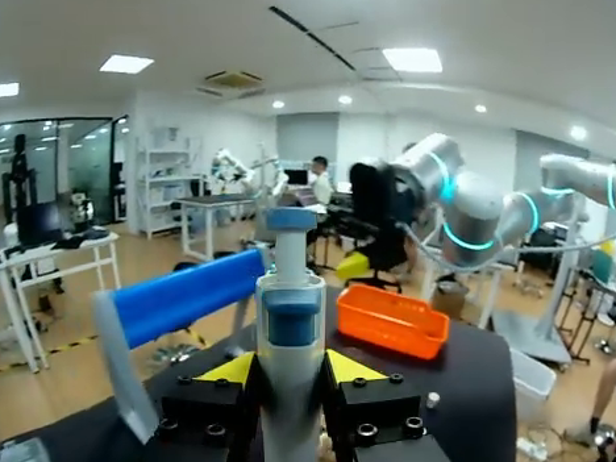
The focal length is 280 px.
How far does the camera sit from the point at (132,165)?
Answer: Roughly 407.6 centimetres.
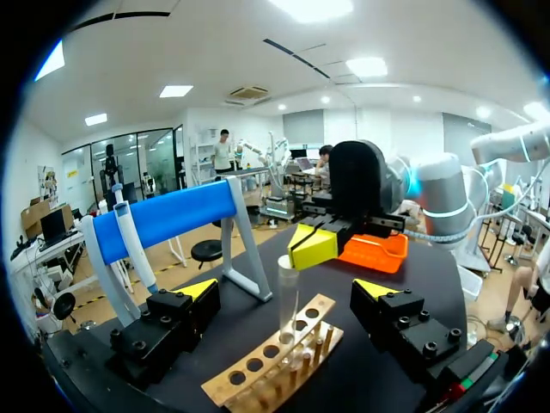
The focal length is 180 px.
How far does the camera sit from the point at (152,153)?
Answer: Roughly 428.6 centimetres.
